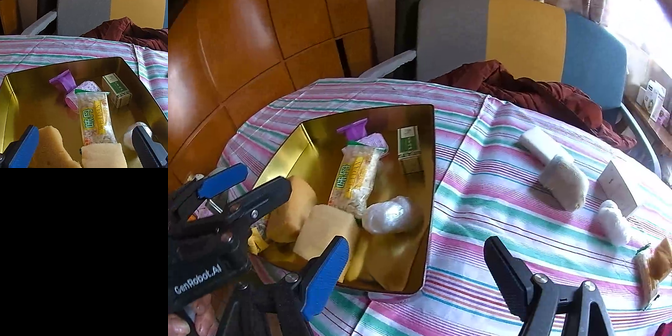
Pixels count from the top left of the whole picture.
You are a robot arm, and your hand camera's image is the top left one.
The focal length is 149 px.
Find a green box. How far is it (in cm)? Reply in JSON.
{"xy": [116, 90], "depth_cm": 28.8}
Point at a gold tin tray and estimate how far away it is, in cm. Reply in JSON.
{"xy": [27, 106], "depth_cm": 30.3}
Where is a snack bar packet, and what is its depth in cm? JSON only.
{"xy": [95, 118], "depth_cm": 23.1}
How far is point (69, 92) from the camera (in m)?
0.28
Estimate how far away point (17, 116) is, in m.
0.28
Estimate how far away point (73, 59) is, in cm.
43.6
